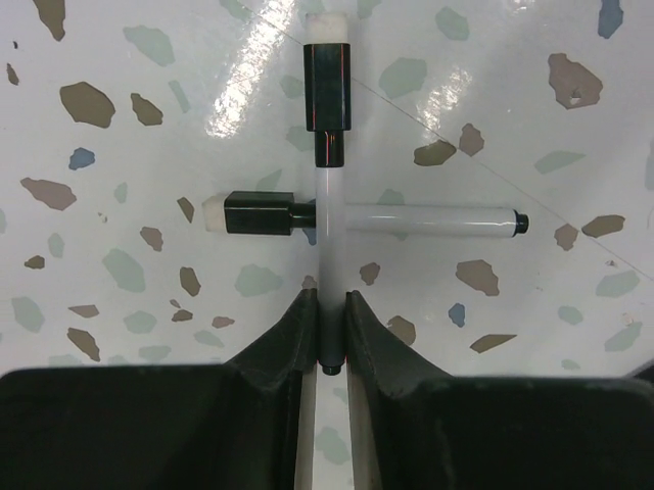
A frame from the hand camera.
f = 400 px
The spot at [503, 162] has a depth from the camera of fourteen centimetres.
The actual distance between the spot at [394, 134] and the spot at [536, 307] is close to nine centimetres.
From the viewpoint of this photo, the spot at [394, 134] is thirteen centimetres away.
The 3D distance between the spot at [100, 105] and the spot at [133, 188] comes to three centimetres.
The spot at [536, 307] has a depth from the camera of sixteen centimetres.
The camera sees the spot at [133, 188] at a depth of fifteen centimetres.
